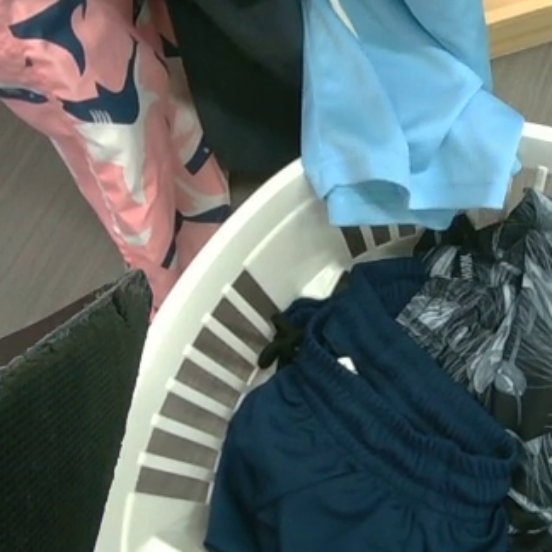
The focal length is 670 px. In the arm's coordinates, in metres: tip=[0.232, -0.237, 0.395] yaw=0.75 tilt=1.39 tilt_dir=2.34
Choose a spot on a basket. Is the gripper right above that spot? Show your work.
Basket: at (276, 253)
Spot straight below the gripper: (430, 474)
Error right in the image ≈ -0.095 m
Error up in the image ≈ 0.138 m
Image right, in the arm's axes = (cos(yaw), sin(yaw)) = (cos(0.75), sin(0.75)) = (0.732, 0.682)
Image up, in the arm's axes = (-sin(yaw), cos(yaw)) = (-0.682, 0.732)
Move = error right × image right + error up × image up = -0.095 × (0.732, 0.682) + 0.138 × (-0.682, 0.732) = (-0.164, 0.036) m
Target = tip + move = (0.232, -0.237) + (-0.164, 0.036) = (0.068, -0.201) m
Distance to move = √((-0.164)² + 0.036²) = 0.168 m
Lined up (within 0.02 m)? 0.168 ≥ 0.02, so no
